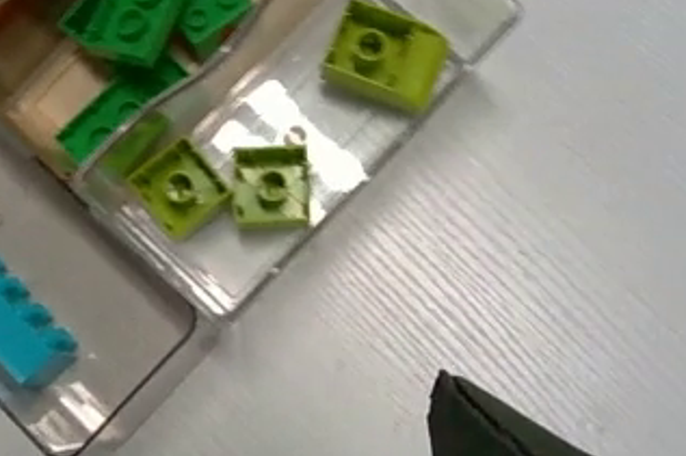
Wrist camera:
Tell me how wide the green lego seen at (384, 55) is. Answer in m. Maybe 0.046 meters.
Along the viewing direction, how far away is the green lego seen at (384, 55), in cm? I'd estimate 35.0 centimeters.
